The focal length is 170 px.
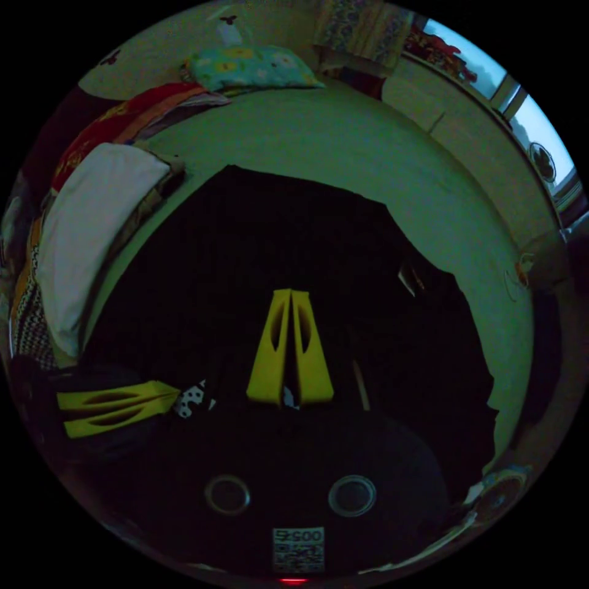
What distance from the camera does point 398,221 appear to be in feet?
0.827
